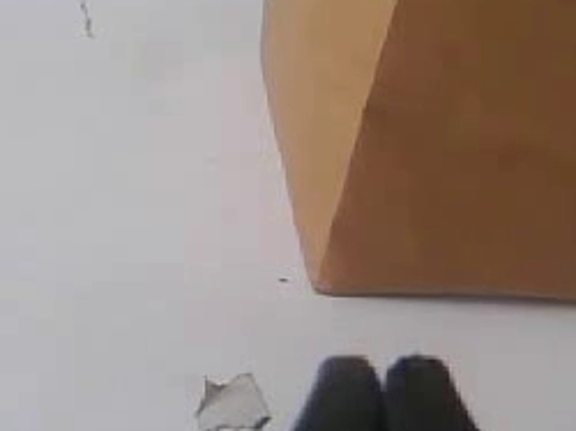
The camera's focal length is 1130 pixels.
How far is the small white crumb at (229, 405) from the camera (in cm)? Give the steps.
Real size ≈ 2.0 cm
Edge pixels: (196, 413), (263, 398)
Size in the image = √((263 - 196)² + (413 - 398)²) = 69 px
Depth = focal length × real size / size in the image = 1130 × 2.0 / 69 = 32.8 cm
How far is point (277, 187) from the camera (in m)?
0.422
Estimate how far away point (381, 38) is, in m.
0.322
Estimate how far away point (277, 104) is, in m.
0.446
